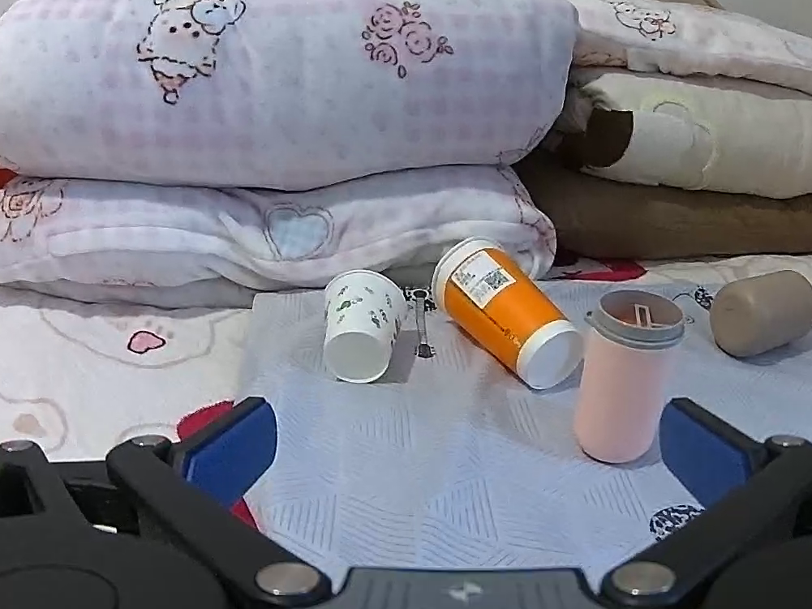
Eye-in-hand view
Q: Taking the orange cup at pixel x=483, y=290 as the fixed target, in which direction, right or left, must the pink cup at pixel x=637, y=327 travel within the frame?
A: Left
Q: Locate the white flowered cup at pixel x=362, y=301 first; is the pink cup at pixel x=637, y=327 on its left or right side in the image?
A: Right
Q: Is the pink cup at pixel x=637, y=327 wider than 1 inch across? True or false?
A: True
Q: Does the white flowered cup at pixel x=362, y=301 have a width larger than 4 inches? True or false?
A: False
Q: Based on the photo, is the orange cup at pixel x=483, y=290 too wide to grip with fingers that open to 5 inches? True or false?
A: False
